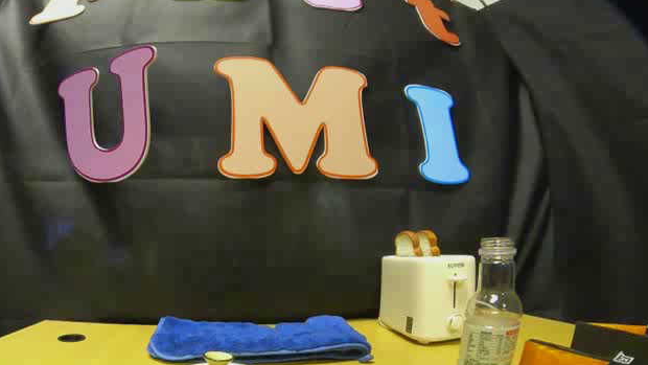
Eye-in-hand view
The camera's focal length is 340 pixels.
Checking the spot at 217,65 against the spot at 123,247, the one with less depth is the spot at 123,247.
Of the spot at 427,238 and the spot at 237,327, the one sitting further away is the spot at 427,238.
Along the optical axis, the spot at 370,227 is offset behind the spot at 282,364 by 33 cm.
